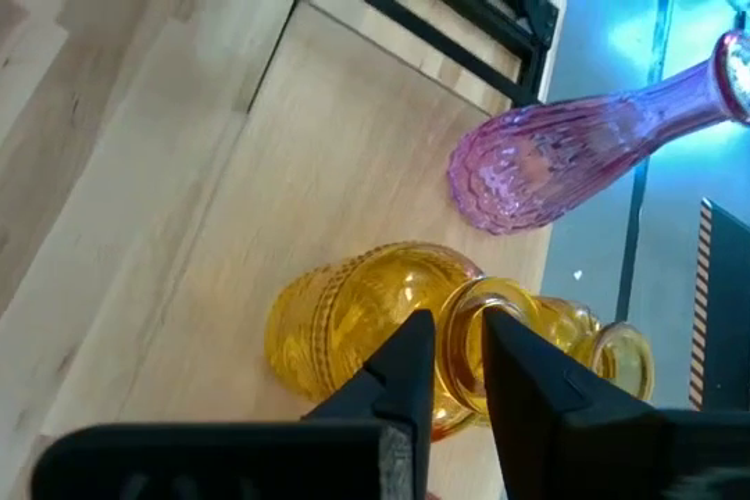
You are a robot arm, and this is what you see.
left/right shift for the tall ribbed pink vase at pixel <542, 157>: Right 5 cm.
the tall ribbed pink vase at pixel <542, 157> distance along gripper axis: 13 cm.
